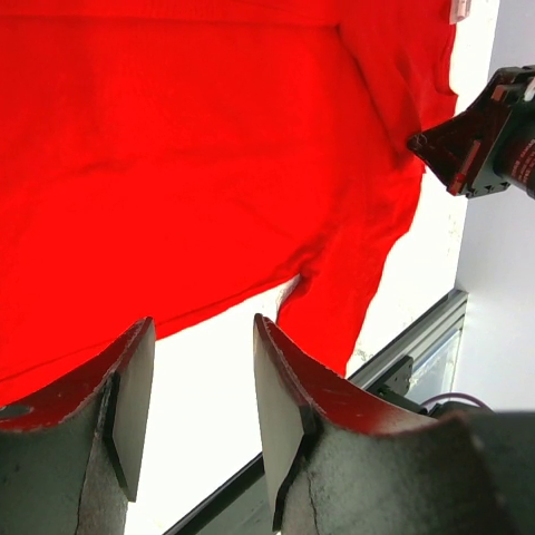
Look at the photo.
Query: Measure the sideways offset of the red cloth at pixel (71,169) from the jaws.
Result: 7.4 cm left
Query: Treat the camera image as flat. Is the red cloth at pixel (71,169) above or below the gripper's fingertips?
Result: above
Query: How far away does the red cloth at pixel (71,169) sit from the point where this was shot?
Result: 24.6 cm
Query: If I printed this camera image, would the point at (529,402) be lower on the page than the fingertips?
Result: yes
